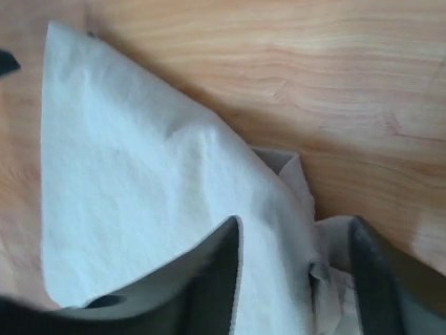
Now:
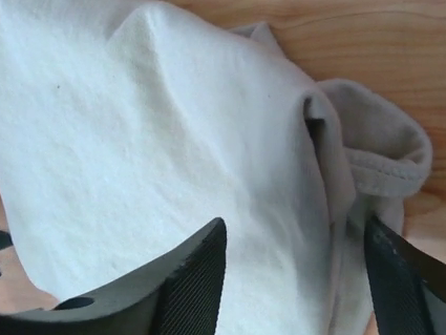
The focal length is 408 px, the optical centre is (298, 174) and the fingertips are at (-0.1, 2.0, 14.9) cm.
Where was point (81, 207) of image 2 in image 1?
[110, 249]
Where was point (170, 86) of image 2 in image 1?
[208, 186]
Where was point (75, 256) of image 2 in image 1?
[93, 286]
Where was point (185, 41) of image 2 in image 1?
[231, 164]
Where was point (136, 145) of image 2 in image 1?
[172, 219]
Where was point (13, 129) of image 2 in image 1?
[68, 170]
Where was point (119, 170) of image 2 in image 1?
[151, 232]
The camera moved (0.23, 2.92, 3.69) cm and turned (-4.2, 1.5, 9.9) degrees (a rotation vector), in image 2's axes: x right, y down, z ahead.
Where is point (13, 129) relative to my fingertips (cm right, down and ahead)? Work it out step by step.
Same point in image 1: (68, 170)
Lens distortion: small
Without the rotation = (68, 170) rotated by (4.2, -1.5, -9.9) degrees = (54, 181)
Disparity in y = 181 − 129 = 52 px
Pixels from centre = 181 − 174 = 7 px
Depth = (focal length × move down − pixels from centre × move ahead) / disparity = (408 × 2.92 − 7 × 3.69) / 52 = (1191.36 − 25.83) / 52 = 1165.53 / 52 = 22.4 cm
Right of the camera ≈ -16.0 cm
Down from the camera ≈ -2.5 cm
From the fingertips = (right, down, depth) − fingertips = (-16.0, -2.5, 22.4) − (-0.1, 2.0, 14.9) = (-15.9, -4.5, 7.5) cm
Between the fingers? no
